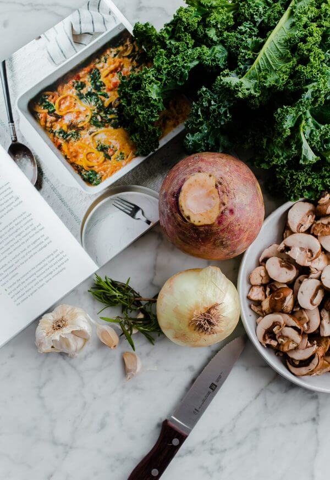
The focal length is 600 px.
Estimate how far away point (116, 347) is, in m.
0.668
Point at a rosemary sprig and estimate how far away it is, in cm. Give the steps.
Position in the image: (127, 307)
Edge pixels: (95, 278), (158, 336)
Apparent size = √((158 - 95)² + (336 - 278)²) = 86 px
Physical size ≈ 9.4 cm
Distance = focal length · physical size / apparent size = 600 · 9.4 / 86 = 65.6 cm
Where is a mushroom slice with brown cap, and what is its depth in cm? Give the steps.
Position in the image: (301, 248)
Edge pixels: (280, 244), (320, 252)
Apparent size = √((320 - 280)² + (252 - 244)²) = 41 px
Physical size ≈ 4.3 cm
Distance = focal length · physical size / apparent size = 600 · 4.3 / 41 = 62.9 cm
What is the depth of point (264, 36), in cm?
57.3
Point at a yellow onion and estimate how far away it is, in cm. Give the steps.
Position in the image: (198, 307)
Edge pixels: (159, 323), (236, 290)
Apparent size = √((236 - 159)² + (323 - 290)²) = 84 px
Physical size ≈ 8.6 cm
Distance = focal length · physical size / apparent size = 600 · 8.6 / 84 = 61.4 cm
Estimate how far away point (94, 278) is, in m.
0.663
